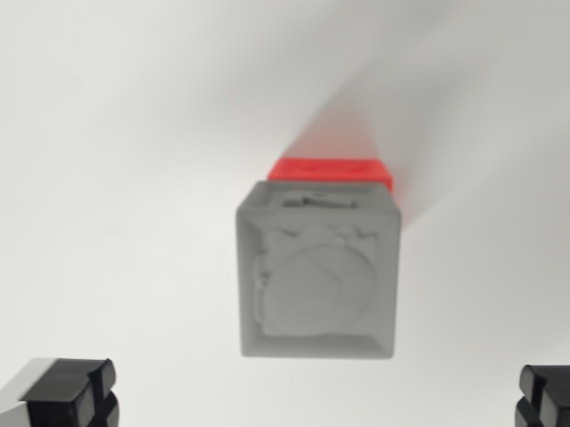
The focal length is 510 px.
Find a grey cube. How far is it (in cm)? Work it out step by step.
Location: (318, 244)
Opposite edges: (239, 268), (396, 270)
Span in pixels = sqrt((396 - 239)**2 + (270 - 268)**2) = 157 px
Actual span ~ 5.3 cm
Depth = focal length * actual span / span in pixels = 510 * 5.3 / 157 = 17.2 cm
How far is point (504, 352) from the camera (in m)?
0.299
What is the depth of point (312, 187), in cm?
20.6
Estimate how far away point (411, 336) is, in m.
0.296
